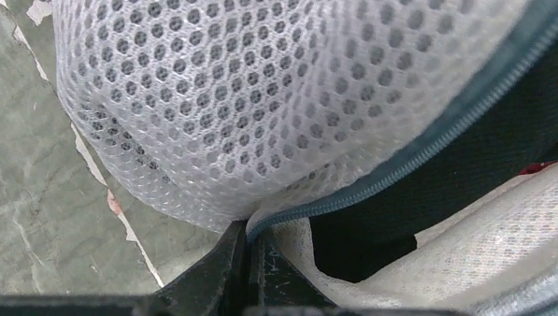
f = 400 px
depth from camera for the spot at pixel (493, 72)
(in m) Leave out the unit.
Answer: 0.075
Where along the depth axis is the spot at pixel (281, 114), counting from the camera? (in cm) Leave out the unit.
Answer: 9.2
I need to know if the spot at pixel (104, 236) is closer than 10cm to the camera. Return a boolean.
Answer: false
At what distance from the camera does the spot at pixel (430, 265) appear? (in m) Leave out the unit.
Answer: 0.131
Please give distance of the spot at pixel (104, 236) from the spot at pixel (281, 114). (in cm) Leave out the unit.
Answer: 9.9
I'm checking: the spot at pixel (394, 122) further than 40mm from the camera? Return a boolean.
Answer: true
